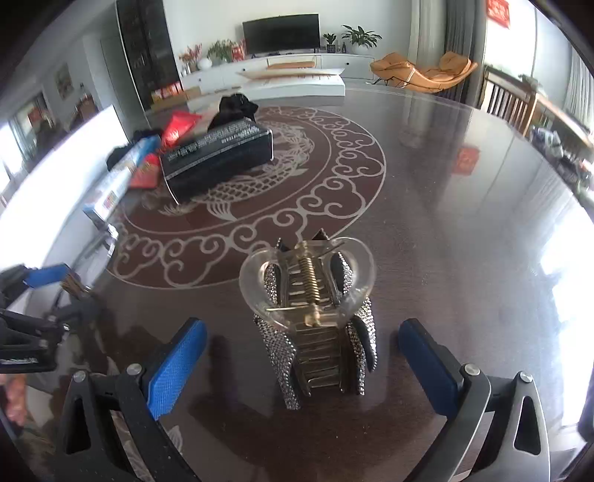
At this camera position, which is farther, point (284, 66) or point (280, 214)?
point (284, 66)

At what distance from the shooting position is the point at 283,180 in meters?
0.196

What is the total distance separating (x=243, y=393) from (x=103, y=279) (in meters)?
0.163

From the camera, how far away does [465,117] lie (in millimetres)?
317

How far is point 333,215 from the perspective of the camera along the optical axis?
167 millimetres

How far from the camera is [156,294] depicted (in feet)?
0.455

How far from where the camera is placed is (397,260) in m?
0.141

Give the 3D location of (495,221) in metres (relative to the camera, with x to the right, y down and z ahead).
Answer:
(0.185, -0.031, 0.156)

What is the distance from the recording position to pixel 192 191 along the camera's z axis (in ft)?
0.614

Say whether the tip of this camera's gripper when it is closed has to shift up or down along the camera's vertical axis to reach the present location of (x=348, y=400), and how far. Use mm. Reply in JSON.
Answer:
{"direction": "down", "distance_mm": 37}

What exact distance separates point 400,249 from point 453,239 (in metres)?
0.051

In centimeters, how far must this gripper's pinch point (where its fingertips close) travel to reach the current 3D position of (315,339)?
3.8

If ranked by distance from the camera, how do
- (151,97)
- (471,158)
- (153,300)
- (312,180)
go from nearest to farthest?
(153,300) < (312,180) < (471,158) < (151,97)

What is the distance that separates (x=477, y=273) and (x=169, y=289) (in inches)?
8.66

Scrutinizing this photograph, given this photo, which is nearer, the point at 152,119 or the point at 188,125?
the point at 188,125

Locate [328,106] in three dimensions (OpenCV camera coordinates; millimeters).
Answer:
(47, -240, 312)

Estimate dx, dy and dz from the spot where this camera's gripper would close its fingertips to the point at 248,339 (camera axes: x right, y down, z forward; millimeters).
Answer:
(-29, 11, -10)

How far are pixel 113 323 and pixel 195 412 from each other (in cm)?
9.6

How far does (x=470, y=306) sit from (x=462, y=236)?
2.41 inches

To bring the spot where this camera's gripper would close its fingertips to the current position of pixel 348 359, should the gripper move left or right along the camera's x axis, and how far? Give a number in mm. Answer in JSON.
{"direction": "right", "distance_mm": 21}

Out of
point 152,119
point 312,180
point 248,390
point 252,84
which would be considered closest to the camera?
point 248,390

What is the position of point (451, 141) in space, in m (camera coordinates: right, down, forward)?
(0.215, -0.160, 0.242)

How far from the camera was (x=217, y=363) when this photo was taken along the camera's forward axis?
0.111 metres

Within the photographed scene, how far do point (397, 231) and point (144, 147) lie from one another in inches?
12.70

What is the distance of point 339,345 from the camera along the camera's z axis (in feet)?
0.304

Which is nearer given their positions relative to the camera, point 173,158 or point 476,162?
point 173,158

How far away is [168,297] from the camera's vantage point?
13.6 cm
